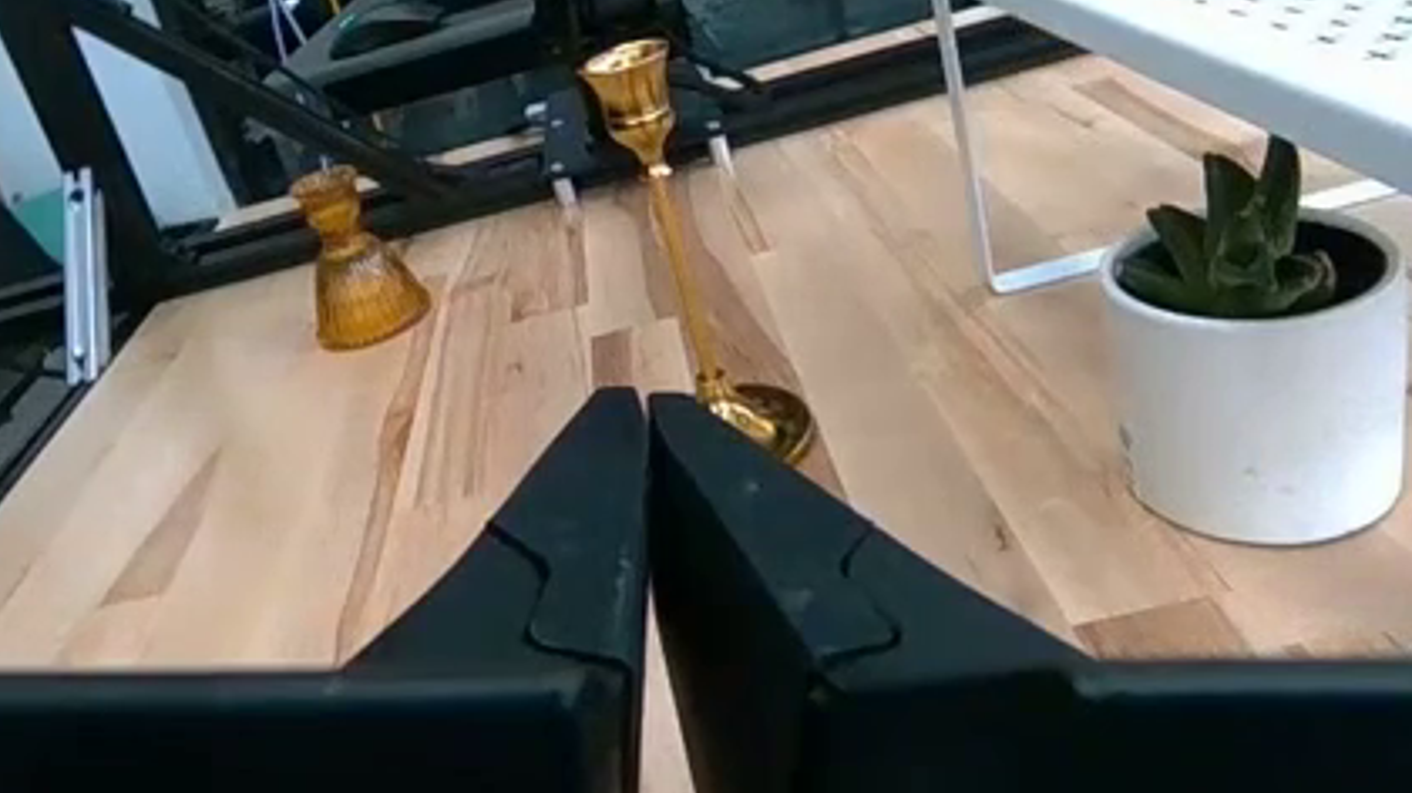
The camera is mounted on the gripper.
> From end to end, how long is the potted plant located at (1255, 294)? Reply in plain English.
The object referred to as the potted plant located at (1255, 294) is roughly 109 mm long.
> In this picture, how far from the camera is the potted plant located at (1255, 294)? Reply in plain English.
The potted plant located at (1255, 294) appears at a camera distance of 293 mm.
